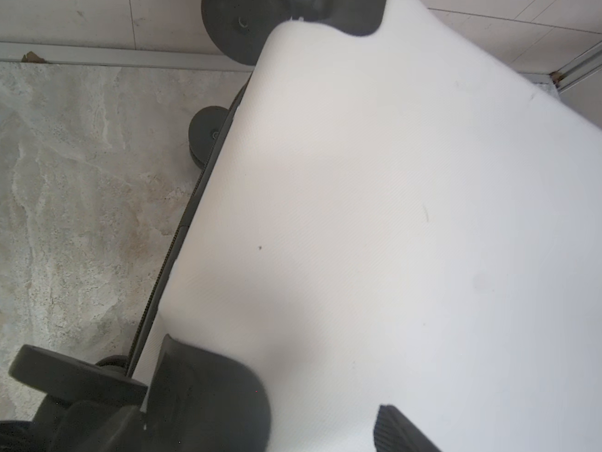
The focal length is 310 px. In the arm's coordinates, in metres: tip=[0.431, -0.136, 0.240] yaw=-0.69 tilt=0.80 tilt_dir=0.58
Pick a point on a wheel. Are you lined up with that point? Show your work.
Wheel: at (244, 5)
Going straight down, the gripper lands at: (246, 396)
Error right in the picture ≈ 0.000 m
Error up in the picture ≈ 0.195 m
Picture right, in the arm's axes = (cos(yaw), sin(yaw)) = (cos(-0.69), sin(-0.69)) = (0.771, -0.637)
Picture up, in the arm's axes = (-sin(yaw), cos(yaw)) = (0.637, 0.771)
Move = error right * picture right + error up * picture up = 0.000 * (0.771, -0.637) + 0.195 * (0.637, 0.771) = (0.124, 0.150) m
New position = tip + move = (0.431, -0.136) + (0.124, 0.150) = (0.555, 0.014) m
Length of the move = sqrt(0.124^2 + 0.150^2) = 0.195 m
Lined up (within 0.02 m)? 0.195 >= 0.02, so no
